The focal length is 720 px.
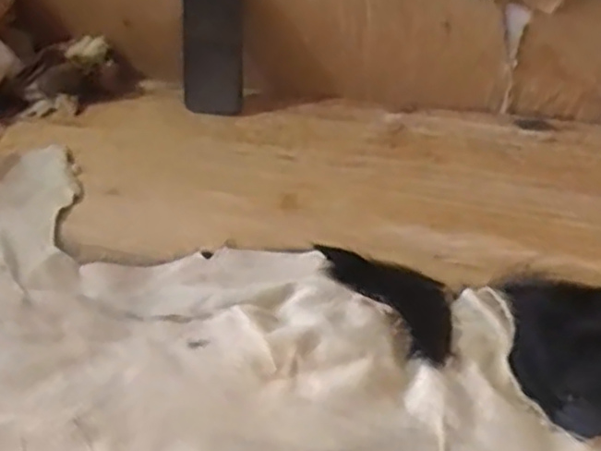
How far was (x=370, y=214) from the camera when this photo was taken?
0.68m

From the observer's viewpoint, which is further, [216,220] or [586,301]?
[216,220]

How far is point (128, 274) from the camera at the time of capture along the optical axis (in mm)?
639

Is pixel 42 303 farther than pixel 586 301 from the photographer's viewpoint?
Yes

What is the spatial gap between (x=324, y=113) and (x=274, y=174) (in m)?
0.12

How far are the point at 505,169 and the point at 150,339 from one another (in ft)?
1.26

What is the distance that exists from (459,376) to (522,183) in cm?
26.0

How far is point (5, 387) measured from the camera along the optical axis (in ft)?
1.79

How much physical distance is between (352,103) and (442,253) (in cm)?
28.8

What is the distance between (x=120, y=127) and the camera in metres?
0.89

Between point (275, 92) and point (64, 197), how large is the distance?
0.918 feet

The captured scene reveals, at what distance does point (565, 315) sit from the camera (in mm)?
527

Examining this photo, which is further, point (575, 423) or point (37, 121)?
point (37, 121)

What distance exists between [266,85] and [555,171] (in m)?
0.35

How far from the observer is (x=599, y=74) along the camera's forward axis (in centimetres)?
74.2

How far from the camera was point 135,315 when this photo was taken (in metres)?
0.60

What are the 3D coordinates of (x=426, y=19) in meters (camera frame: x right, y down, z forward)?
(0.135, -0.220, 0.769)

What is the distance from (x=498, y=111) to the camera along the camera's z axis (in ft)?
2.65

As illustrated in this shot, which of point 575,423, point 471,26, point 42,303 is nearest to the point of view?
point 575,423

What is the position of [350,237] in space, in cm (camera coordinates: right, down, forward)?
(4.6, 1.1, 66.1)

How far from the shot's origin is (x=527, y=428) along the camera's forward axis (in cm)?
47.8

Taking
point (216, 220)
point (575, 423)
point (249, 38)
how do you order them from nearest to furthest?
point (575, 423) < point (216, 220) < point (249, 38)

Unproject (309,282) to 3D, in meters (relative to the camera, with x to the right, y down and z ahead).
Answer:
(0.008, 0.047, 0.600)
